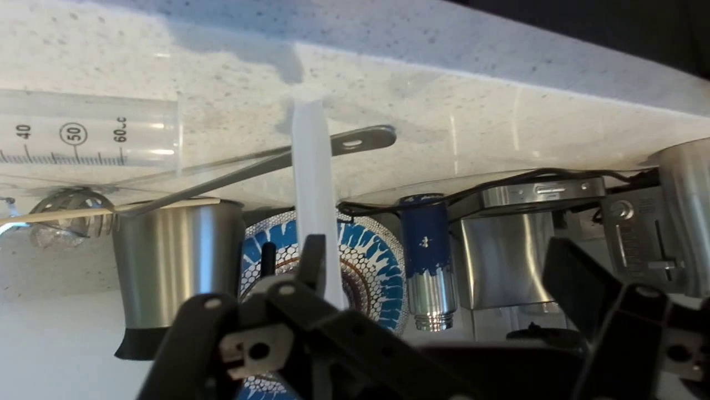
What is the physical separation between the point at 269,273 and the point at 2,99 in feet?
1.353

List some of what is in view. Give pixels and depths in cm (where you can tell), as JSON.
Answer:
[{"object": "pale counter", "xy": [233, 73], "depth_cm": 17.4}, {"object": "clear syringe", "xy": [88, 131]}, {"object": "blue bottle", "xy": [426, 238], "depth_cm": 59.8}]

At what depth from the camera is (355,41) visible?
0.548 ft

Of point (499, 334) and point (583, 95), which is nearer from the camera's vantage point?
point (583, 95)

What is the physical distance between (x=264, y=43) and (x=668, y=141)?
0.429m

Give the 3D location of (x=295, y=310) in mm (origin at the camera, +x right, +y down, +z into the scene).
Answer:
(-16, 28, 105)

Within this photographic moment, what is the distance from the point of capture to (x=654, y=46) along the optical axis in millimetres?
319

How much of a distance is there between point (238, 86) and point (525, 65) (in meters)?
0.156

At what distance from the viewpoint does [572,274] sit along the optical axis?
13.9 cm

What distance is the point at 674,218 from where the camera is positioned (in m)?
0.446

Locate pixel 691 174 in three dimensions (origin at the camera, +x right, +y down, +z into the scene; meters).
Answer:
(0.345, -0.028, 0.420)

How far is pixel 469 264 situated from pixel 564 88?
19.21 inches

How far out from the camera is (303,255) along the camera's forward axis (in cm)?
13.7

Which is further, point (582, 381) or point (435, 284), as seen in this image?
point (435, 284)

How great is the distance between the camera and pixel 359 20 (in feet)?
0.553

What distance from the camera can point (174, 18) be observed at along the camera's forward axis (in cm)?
13.4

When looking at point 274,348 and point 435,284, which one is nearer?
point 274,348

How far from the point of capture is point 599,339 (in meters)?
0.088
